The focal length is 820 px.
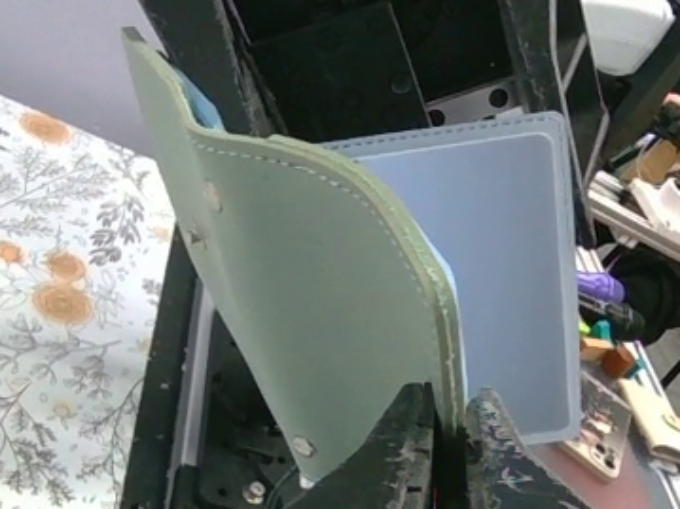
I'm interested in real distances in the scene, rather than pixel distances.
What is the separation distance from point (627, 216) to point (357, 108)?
1.24m

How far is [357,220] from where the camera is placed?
0.14 meters

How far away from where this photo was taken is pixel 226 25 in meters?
0.20

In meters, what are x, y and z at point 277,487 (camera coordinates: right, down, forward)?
(-0.038, 0.147, 0.518)

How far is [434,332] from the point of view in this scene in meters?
0.13

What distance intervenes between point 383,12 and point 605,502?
63.8cm

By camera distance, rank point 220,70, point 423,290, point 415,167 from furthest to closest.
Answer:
point 220,70
point 415,167
point 423,290

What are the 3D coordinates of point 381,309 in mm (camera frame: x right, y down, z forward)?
(8, 10, 142)

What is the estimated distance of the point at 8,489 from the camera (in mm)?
468

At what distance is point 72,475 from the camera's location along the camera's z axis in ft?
1.61

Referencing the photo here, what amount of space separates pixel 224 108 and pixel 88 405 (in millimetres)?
388

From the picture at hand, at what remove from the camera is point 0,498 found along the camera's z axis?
460 millimetres

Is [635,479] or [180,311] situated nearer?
[180,311]

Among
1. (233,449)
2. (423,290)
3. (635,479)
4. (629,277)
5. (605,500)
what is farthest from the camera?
(629,277)

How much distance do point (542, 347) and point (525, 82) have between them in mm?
61

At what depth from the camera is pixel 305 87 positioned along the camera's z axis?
8.30 inches

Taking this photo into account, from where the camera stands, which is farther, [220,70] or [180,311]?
[180,311]

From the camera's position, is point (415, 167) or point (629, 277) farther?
point (629, 277)

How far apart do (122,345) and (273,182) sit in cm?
47.3

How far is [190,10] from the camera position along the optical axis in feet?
0.66

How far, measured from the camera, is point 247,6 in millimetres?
214

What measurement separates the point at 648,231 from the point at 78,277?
103.1 centimetres

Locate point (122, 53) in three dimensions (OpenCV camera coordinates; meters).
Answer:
(-0.191, -0.178, 0.774)
